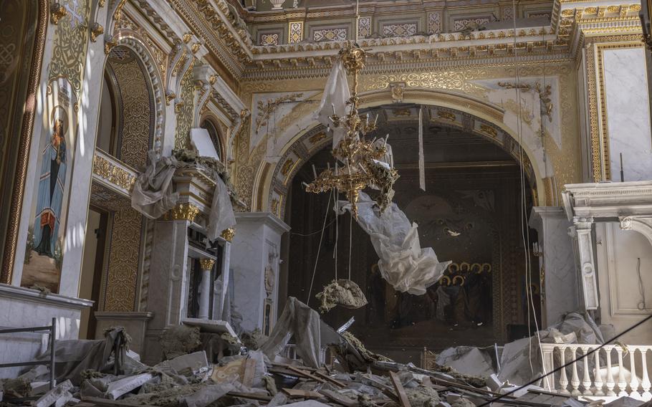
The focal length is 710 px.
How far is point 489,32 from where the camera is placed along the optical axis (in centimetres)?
1329

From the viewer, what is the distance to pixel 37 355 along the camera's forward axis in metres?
7.74

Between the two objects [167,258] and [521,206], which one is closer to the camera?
[167,258]

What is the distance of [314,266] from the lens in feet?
61.9

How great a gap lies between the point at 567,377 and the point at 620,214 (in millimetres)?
2463

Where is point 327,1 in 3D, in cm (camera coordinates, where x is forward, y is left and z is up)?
(1469, -2, 420)

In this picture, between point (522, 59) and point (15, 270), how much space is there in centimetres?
981

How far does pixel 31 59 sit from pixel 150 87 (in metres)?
3.11

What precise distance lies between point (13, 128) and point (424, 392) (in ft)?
17.6

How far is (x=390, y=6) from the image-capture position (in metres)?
14.2

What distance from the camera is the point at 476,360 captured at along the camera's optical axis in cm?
1228

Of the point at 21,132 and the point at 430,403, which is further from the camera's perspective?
the point at 21,132

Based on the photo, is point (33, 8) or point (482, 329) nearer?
point (33, 8)

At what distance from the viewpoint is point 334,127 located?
372 inches

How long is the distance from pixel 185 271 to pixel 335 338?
10.4 feet

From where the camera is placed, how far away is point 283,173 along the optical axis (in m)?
14.6

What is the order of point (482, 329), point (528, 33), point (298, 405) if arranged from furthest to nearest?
point (482, 329) → point (528, 33) → point (298, 405)

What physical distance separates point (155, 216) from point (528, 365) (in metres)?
5.99

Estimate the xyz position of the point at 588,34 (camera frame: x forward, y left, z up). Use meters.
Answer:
(12.16, -4.53, 2.91)

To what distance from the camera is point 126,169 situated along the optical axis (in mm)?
10398

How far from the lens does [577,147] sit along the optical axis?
12852mm

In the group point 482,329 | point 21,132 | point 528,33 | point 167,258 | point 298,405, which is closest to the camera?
point 298,405

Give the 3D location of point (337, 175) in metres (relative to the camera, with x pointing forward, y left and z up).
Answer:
(9.16, -0.15, 0.36)
